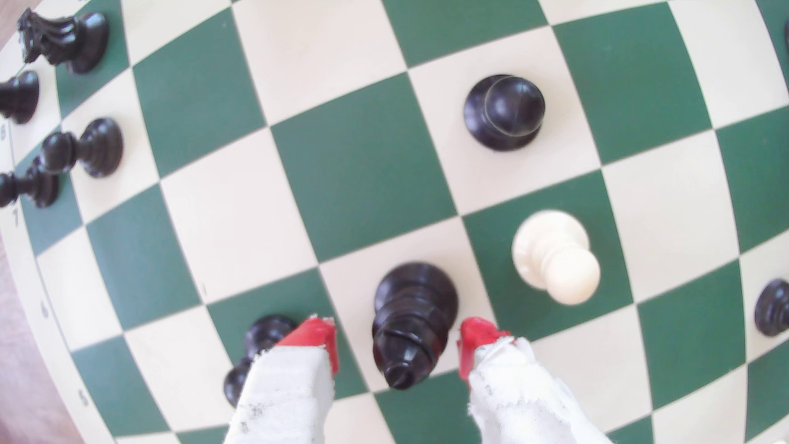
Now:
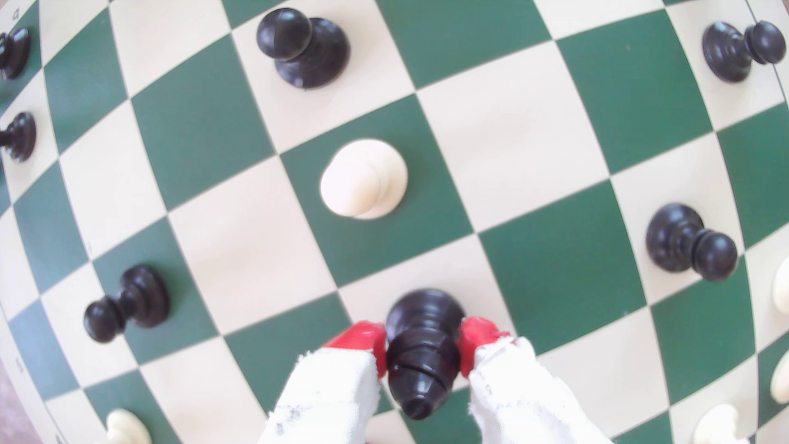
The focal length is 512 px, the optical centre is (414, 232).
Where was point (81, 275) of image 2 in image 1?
[189, 317]
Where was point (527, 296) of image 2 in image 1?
[666, 356]
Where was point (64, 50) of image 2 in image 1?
[164, 50]
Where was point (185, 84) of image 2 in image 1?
[349, 122]
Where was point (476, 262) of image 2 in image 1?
[634, 328]
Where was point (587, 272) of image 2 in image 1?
[712, 336]
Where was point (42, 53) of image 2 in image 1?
[129, 49]
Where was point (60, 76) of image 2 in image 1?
[159, 81]
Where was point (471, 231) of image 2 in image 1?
[634, 301]
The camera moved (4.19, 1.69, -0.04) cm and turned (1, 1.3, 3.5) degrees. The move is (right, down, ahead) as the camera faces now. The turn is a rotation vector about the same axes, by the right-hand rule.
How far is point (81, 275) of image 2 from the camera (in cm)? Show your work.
Match in image 1: (189, 317)
Lens distortion: too large to triangulate
Depth by eye ~ 12.9 cm
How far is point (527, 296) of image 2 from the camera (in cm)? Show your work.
Match in image 1: (666, 356)
Lens distortion: too large to triangulate
Depth by eye ~ 12.4 cm
